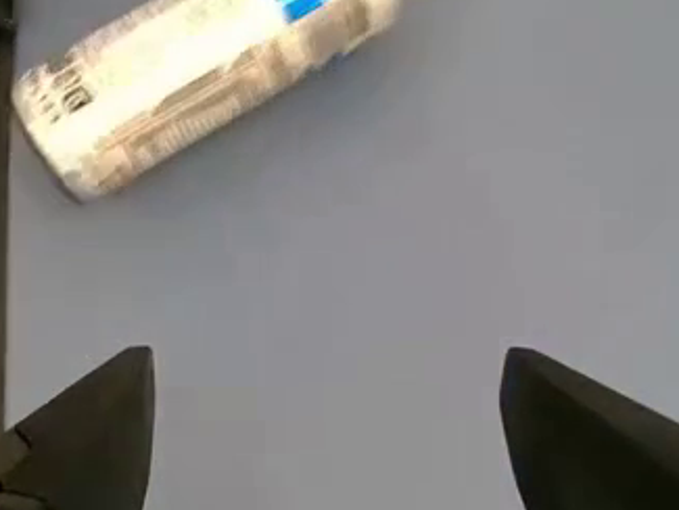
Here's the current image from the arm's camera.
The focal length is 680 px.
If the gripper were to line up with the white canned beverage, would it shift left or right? Left
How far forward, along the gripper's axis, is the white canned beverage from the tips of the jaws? 14.5 cm
